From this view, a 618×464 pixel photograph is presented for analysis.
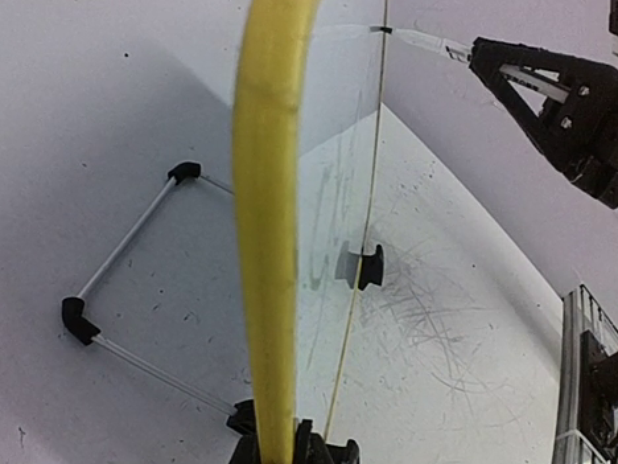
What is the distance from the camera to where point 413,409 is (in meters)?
0.30

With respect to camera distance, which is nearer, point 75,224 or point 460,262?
point 75,224

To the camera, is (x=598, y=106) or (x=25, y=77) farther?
(x=25, y=77)

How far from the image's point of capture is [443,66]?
0.60 m

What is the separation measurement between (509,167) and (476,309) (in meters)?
0.27

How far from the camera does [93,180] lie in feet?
0.85

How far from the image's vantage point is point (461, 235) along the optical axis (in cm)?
51.3

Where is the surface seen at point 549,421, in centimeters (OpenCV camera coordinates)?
(25.0, 19.5, 39.2)

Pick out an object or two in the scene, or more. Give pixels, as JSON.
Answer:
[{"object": "black wire stand", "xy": [137, 229]}]

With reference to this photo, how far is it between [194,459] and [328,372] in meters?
0.10

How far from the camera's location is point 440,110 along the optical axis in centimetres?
62.6

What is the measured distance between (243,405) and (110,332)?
80 millimetres

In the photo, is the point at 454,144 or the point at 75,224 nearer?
the point at 75,224

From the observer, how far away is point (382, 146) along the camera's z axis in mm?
536

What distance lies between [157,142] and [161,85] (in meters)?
0.08

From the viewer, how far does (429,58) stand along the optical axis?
607mm

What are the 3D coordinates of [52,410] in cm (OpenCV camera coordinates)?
(-11.4, 8.1, 16.9)

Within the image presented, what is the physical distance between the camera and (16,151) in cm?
23.6
